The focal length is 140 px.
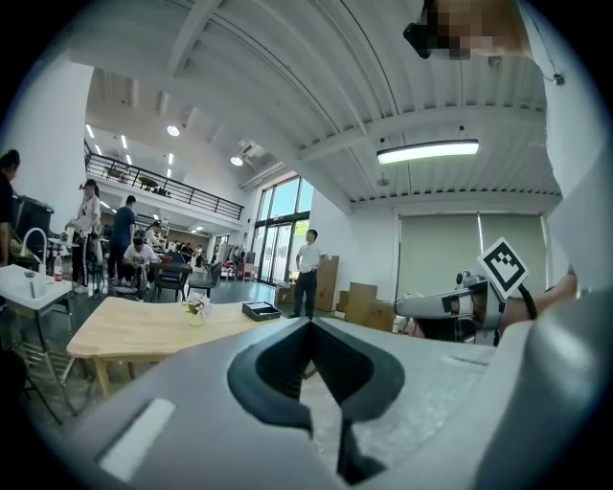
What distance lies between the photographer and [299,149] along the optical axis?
1854 millimetres

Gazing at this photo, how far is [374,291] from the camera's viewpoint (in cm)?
269.1

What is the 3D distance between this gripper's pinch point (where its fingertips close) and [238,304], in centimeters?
148.5

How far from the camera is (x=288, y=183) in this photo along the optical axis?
5.555 metres

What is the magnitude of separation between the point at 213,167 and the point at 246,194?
206.6 cm

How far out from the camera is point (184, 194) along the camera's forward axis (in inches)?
186.57

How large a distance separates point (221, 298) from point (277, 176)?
4.833 meters

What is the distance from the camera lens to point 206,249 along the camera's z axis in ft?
21.928

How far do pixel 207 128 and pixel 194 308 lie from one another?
279.21 inches

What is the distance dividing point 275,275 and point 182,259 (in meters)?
3.187

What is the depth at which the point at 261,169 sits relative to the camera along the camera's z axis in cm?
578.9

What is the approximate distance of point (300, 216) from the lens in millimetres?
4676

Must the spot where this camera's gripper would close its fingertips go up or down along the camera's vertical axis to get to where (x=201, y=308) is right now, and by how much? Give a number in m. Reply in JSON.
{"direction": "down", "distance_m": 0.326}

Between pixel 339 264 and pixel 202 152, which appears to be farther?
pixel 202 152

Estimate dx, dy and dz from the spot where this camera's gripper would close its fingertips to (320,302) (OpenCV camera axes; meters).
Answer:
(0.251, 1.207, 2.979)

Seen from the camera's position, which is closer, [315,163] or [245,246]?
[315,163]

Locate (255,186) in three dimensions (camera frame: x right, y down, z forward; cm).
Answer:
(-258.8, -292.6, 648.6)

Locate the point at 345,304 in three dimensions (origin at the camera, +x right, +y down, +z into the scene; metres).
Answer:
(0.802, 1.288, 3.004)

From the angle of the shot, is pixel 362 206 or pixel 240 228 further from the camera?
pixel 240 228

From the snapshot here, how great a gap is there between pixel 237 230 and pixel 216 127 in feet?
14.833

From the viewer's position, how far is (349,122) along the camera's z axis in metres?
1.327

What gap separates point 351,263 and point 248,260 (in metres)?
4.250

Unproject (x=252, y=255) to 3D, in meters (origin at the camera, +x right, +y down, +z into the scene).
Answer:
(-2.307, 0.358, 5.701)

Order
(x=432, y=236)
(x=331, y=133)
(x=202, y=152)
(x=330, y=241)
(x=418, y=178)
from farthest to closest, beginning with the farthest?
1. (x=202, y=152)
2. (x=330, y=241)
3. (x=432, y=236)
4. (x=418, y=178)
5. (x=331, y=133)

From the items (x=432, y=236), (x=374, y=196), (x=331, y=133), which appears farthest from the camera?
(x=374, y=196)

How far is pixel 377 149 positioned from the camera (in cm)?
160.3

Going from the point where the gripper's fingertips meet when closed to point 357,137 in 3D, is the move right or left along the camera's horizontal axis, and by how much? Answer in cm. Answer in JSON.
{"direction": "right", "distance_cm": 53.3}
